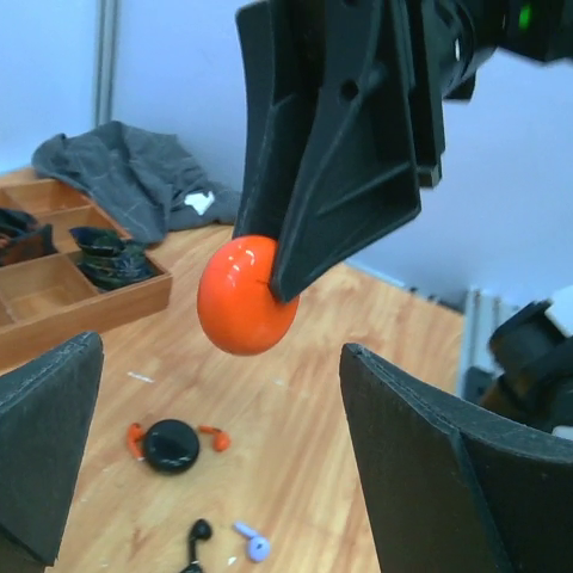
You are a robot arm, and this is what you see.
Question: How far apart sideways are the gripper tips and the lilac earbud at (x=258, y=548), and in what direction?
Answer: right by 3 centimetres

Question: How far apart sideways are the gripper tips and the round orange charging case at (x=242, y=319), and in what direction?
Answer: right by 1 centimetre

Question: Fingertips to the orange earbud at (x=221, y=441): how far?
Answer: about 29 centimetres

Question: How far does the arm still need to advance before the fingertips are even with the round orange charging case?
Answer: about 2 centimetres

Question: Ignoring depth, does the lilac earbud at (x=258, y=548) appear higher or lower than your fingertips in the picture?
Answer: lower

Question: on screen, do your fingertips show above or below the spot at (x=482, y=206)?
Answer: below

